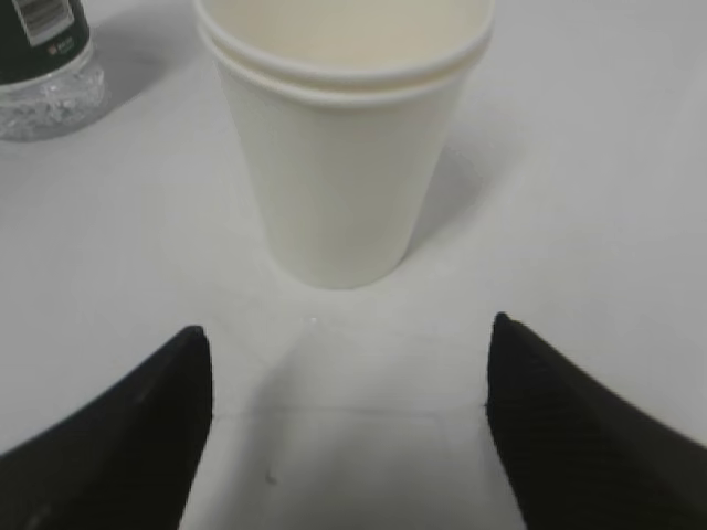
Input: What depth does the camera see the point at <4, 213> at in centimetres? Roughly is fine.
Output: ~20 centimetres
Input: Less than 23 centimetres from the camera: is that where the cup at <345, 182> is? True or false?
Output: true
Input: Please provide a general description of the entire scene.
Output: A plain white paper cup, with what looks like a doubled rim, stands on a pale surface in front of two dark gripper fingers. Part of a clear bottle with a dark green label and a barcode is visible in the upper left corner.
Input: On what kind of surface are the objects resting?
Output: The objects are resting on a smooth, pale, slightly reflective surface.
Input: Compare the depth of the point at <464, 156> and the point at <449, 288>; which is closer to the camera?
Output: the point at <449, 288>
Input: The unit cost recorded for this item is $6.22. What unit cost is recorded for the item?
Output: $6.22 per unit
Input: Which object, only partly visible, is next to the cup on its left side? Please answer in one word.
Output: Bottle
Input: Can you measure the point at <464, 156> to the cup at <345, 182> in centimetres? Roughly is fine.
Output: ~11 centimetres
